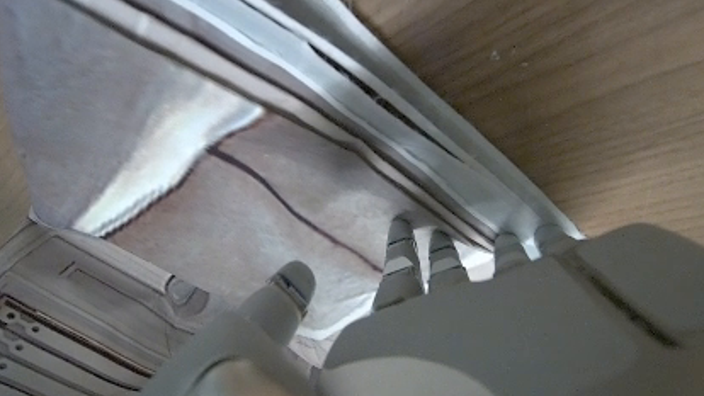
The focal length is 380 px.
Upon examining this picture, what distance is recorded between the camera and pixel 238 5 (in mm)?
123

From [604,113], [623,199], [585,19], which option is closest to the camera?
[585,19]

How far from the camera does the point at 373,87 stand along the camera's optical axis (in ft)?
0.438

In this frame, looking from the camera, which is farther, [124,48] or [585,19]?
[124,48]

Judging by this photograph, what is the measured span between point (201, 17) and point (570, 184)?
15.5cm

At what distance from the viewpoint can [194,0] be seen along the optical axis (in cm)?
12.4

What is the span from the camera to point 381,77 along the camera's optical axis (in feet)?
0.437

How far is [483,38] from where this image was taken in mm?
121

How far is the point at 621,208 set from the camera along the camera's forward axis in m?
0.159

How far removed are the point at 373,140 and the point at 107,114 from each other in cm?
11.6

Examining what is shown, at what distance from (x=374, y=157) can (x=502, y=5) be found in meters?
0.066

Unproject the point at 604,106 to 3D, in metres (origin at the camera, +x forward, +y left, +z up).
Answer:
(0.125, -0.090, 0.030)

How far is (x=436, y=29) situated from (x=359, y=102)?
3.5 cm

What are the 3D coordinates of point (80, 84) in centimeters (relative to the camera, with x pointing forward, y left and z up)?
(16.2, 10.8, 4.2)

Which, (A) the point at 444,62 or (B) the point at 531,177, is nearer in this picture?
(A) the point at 444,62

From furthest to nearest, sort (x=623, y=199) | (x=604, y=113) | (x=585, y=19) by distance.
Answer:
(x=623, y=199) > (x=604, y=113) > (x=585, y=19)

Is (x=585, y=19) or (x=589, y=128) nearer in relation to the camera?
(x=585, y=19)

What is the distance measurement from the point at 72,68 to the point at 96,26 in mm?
27

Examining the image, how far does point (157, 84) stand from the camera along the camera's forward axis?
0.151 m

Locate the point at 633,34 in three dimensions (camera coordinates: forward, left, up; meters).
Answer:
(0.105, -0.085, 0.045)

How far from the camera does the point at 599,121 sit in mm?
130

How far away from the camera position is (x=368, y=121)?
140mm

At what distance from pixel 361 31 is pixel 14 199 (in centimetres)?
45.6
